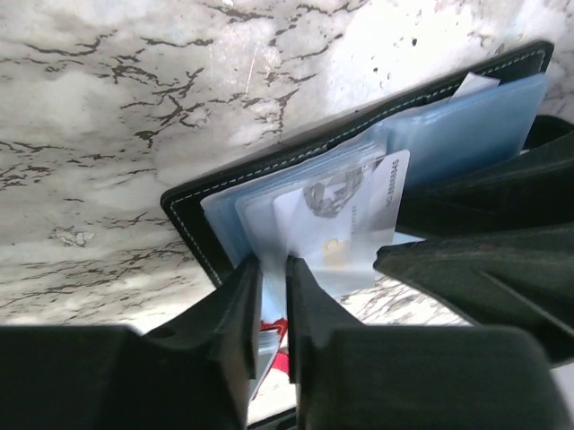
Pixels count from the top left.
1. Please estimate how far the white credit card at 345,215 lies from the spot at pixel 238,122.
58 millimeters
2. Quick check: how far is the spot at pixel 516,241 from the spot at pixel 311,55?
93 millimeters
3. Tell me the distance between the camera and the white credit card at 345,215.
141 millimeters
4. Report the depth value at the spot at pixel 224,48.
91 millimeters
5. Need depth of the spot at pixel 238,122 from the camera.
107 millimeters
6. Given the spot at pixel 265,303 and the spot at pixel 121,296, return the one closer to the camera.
The spot at pixel 121,296
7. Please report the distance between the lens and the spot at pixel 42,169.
93 millimeters
